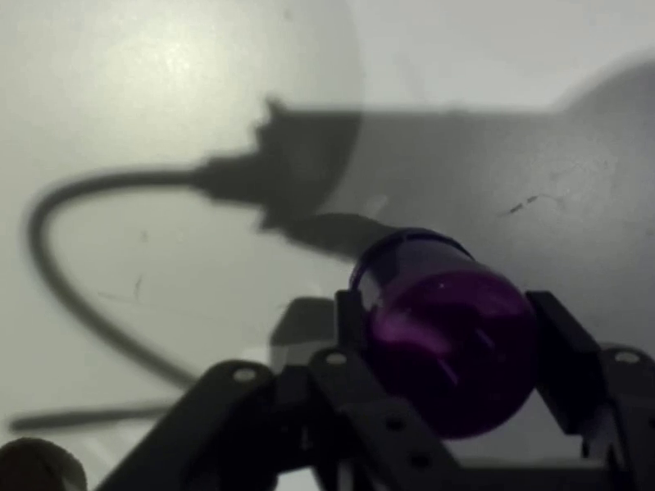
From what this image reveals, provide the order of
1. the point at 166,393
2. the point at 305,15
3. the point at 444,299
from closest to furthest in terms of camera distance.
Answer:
1. the point at 444,299
2. the point at 305,15
3. the point at 166,393

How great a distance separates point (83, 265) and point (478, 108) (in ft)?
0.447

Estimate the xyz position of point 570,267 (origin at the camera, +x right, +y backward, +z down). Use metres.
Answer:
(0.083, -0.204, 0.008)

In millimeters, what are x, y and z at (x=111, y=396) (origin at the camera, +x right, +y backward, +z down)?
(-73, -205, 51)

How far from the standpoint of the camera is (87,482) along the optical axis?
21.2 cm

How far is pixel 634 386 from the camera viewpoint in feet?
0.371

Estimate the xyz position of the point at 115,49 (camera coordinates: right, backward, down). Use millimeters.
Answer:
(-63, -182, -59)

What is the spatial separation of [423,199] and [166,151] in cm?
8.3

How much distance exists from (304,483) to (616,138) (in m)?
0.160

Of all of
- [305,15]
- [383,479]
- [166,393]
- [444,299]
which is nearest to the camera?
[383,479]

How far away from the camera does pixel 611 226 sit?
0.202 meters

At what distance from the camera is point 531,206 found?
7.84 inches

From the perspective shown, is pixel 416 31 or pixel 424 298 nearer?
pixel 424 298

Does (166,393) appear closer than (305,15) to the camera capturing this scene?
No

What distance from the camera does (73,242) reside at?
193 millimetres

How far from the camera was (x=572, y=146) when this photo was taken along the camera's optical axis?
0.641ft

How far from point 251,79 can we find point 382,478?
5.32 inches

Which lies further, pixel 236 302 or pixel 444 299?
pixel 236 302

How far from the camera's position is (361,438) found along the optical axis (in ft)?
0.303

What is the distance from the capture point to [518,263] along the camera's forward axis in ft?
0.667

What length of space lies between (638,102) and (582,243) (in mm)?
49

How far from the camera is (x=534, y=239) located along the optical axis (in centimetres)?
20.2

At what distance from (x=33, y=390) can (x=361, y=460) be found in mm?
152
